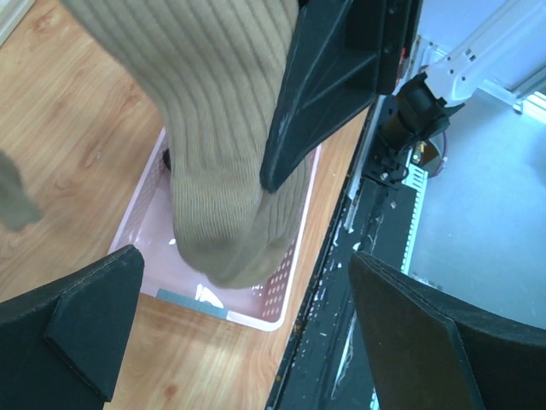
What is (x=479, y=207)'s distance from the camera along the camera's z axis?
2.278ft

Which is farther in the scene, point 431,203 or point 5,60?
point 431,203

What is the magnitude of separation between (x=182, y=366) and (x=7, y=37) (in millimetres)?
553

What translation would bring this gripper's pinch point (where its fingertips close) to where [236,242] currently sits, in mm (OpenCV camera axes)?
(-2, -5, -1)

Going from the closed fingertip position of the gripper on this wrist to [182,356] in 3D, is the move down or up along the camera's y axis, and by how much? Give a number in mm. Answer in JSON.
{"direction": "down", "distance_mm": 168}

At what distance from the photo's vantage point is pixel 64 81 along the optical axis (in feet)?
1.762

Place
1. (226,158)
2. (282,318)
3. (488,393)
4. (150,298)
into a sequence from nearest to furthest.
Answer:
(488,393) < (226,158) < (282,318) < (150,298)

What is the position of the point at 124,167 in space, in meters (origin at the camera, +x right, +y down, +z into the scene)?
(-0.214, -0.053, 0.515)

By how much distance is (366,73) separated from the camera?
7.00 inches

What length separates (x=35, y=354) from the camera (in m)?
0.072

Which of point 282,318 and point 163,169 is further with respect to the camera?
point 163,169

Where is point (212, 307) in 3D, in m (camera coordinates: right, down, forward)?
(-0.068, 0.113, 0.401)

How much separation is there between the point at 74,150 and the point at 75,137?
0.023m

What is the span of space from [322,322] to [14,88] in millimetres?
559

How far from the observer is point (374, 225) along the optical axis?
607 millimetres

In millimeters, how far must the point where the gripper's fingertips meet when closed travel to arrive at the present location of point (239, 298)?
362

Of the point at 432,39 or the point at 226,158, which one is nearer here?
the point at 226,158

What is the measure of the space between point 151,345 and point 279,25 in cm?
41.3

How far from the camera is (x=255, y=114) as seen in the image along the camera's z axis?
14.3 centimetres

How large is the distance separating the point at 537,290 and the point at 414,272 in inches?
9.52

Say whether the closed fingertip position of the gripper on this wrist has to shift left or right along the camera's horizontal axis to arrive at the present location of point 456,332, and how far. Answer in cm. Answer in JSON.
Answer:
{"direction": "right", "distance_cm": 4.9}

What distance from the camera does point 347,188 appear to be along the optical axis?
0.631 metres

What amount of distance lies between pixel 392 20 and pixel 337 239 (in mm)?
439

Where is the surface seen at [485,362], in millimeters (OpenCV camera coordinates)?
(37, 27, 66)

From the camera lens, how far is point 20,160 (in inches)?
18.59

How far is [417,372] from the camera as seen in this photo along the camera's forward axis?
91 millimetres

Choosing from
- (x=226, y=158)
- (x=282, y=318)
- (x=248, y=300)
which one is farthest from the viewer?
(x=248, y=300)
